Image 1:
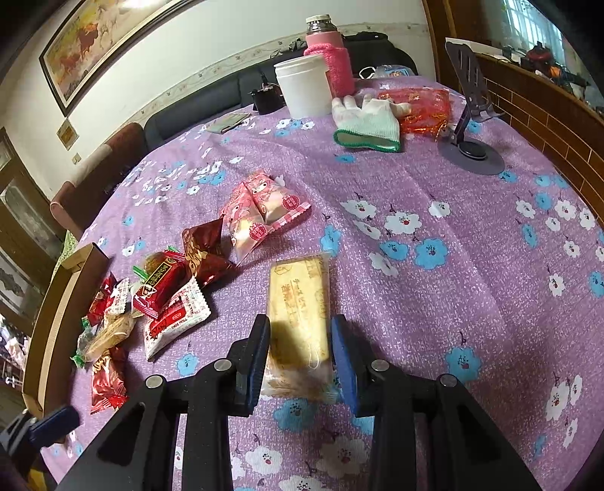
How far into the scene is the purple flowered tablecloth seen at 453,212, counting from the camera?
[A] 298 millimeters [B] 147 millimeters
[B] 147 millimeters
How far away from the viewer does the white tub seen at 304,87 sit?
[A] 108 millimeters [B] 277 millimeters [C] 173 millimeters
[B] 277 millimeters
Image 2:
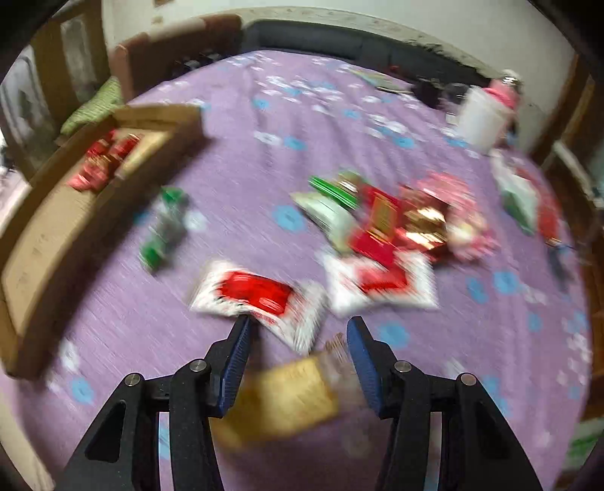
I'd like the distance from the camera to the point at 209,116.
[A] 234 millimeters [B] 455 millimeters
[A] 234 millimeters
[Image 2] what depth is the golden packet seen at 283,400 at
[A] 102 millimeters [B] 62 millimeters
[A] 102 millimeters
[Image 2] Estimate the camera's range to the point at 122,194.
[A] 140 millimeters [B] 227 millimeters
[A] 140 millimeters
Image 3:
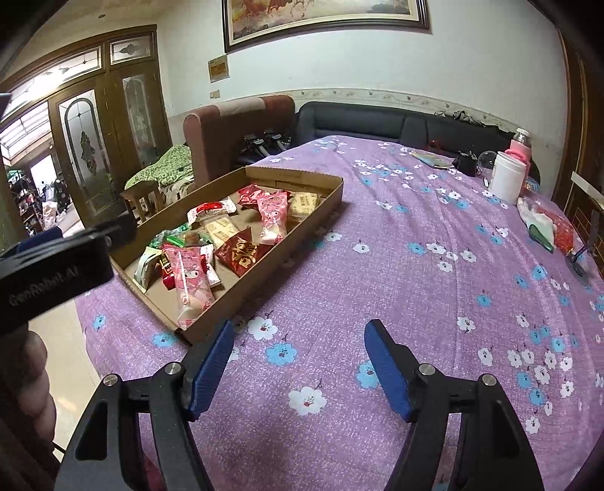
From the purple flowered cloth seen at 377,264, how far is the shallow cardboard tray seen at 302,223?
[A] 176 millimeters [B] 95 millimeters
[B] 95 millimeters
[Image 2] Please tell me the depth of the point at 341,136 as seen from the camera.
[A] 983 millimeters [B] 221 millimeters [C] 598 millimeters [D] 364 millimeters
[B] 221 millimeters
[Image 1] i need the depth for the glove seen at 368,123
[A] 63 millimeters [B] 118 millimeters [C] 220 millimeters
[C] 220 millimeters
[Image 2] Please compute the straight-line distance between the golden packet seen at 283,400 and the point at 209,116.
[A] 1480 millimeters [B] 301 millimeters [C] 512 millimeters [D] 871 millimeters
[B] 301 millimeters
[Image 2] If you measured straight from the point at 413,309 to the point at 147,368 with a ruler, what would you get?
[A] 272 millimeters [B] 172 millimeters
[B] 172 millimeters
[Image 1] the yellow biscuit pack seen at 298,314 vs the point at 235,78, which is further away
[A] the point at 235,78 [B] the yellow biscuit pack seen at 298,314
[A] the point at 235,78
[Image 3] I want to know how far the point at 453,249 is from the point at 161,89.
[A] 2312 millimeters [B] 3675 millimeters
[B] 3675 millimeters
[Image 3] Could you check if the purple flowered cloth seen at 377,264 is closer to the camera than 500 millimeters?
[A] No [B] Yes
[B] Yes
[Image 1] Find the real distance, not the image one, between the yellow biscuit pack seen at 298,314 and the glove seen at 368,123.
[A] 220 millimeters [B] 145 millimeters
[A] 220 millimeters
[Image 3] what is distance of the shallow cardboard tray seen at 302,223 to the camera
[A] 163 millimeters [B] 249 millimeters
[B] 249 millimeters
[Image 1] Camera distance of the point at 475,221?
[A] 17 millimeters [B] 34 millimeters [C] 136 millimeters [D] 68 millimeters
[C] 136 millimeters
